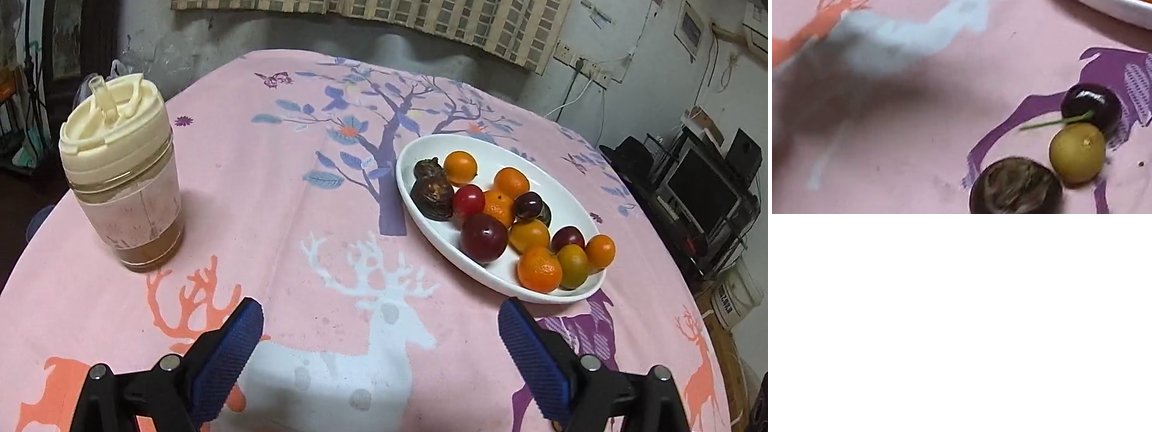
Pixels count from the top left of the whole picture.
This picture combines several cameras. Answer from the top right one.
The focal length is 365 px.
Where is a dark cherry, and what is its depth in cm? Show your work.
Position in the image: (1090, 106)
Edge pixels: (1064, 95), (1121, 116)
Size in the image = sqrt((1121 - 1064)**2 + (116 - 95)**2) = 61 px
Physical size ~ 2.9 cm
Distance = focal length * physical size / size in the image = 365 * 2.9 / 61 = 17.4 cm
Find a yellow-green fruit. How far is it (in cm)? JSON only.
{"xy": [1077, 154], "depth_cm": 14.7}
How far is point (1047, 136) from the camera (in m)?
0.180
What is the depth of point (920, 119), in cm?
20.1
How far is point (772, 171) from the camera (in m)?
0.193
